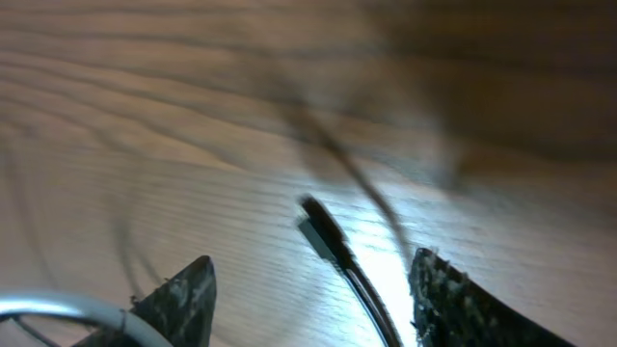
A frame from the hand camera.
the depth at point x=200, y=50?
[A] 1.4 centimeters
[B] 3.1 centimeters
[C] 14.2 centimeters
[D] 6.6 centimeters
C
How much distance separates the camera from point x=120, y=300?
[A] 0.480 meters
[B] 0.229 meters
B
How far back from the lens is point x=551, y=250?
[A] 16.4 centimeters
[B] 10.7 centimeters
B
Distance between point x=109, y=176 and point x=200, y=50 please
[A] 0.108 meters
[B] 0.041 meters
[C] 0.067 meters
A
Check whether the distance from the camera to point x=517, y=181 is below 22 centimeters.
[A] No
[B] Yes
B
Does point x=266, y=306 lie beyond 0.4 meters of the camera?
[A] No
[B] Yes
A
